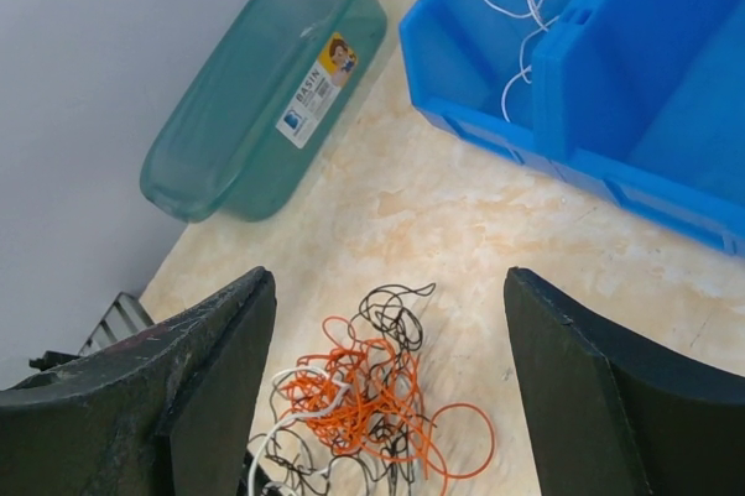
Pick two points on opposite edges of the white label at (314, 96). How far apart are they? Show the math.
Real size ≈ 8.3 cm
Edge pixels: (288, 138), (329, 73)
Size in pixels = sqrt((329 - 288)^2 + (138 - 73)^2) = 77 px
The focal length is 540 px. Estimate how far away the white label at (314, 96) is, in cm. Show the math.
Depth = focal length * real size / size in pixels = 540 * 8.3 / 77 = 58.2 cm
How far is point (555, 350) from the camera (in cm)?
10.3
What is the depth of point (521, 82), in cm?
46.5
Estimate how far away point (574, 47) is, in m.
0.298
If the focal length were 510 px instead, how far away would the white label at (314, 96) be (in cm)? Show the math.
Depth = focal length * real size / size in pixels = 510 * 8.3 / 77 = 55.0 cm
